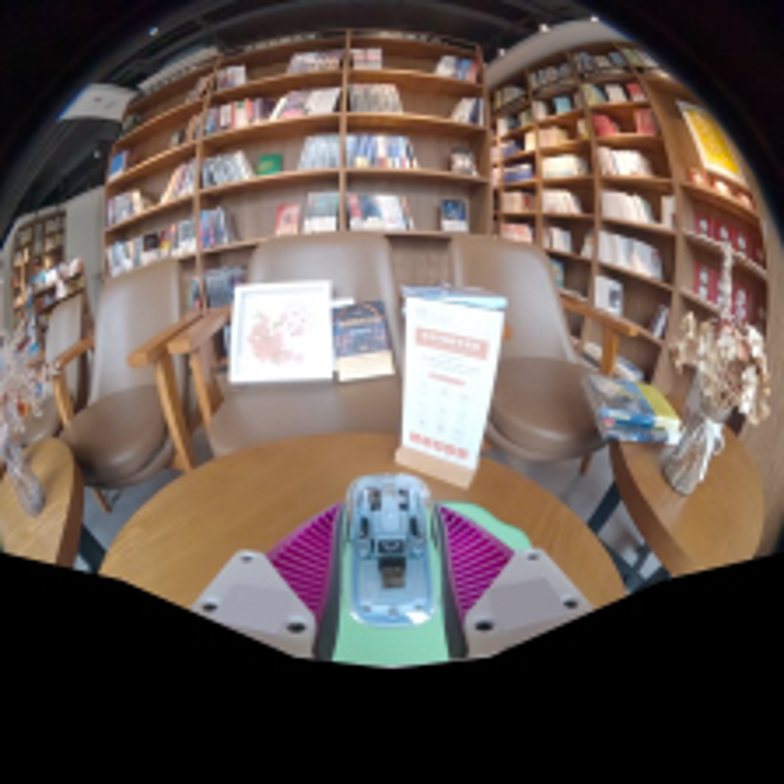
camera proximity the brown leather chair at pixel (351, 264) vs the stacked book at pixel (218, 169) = The brown leather chair.
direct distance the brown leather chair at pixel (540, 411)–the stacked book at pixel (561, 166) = 255.0 cm.
